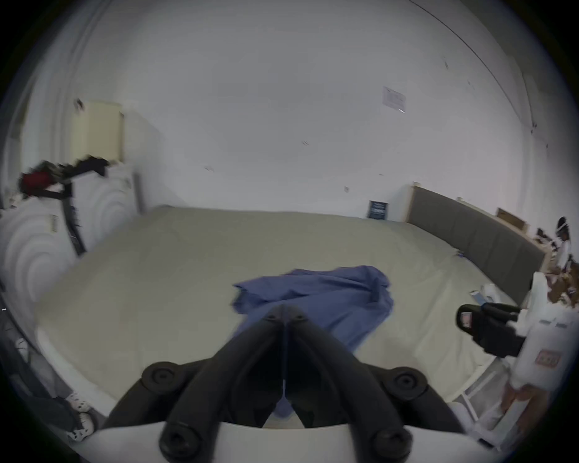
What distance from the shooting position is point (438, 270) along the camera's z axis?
593mm

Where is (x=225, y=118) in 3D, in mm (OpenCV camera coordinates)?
(-418, -742, 948)

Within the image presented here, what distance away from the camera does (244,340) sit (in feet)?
0.23

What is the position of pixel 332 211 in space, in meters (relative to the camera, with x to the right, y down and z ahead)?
(0.322, -0.149, 1.284)

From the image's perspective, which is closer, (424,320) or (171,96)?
(424,320)

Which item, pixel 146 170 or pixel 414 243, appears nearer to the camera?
pixel 414 243

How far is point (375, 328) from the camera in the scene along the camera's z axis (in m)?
0.37

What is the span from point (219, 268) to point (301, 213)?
71.6 centimetres

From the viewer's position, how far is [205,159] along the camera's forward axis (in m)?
1.04

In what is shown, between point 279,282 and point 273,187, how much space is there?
84.5 cm

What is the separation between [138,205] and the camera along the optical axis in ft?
3.27

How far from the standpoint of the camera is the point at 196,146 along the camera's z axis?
3.276 feet

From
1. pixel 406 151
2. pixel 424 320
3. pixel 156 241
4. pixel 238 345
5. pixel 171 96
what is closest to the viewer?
pixel 238 345

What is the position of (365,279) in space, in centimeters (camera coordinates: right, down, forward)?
(22.8, 14.3, 48.5)

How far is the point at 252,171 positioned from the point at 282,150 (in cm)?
24.3

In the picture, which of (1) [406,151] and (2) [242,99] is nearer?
(2) [242,99]

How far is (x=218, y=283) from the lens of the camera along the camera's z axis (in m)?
0.47

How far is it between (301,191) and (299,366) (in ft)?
3.88

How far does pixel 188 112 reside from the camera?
0.89 meters

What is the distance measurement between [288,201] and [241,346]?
118.6 centimetres

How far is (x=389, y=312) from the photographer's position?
411 mm

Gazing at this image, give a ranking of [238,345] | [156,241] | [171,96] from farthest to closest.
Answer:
1. [171,96]
2. [156,241]
3. [238,345]

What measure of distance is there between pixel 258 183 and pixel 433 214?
1245 millimetres
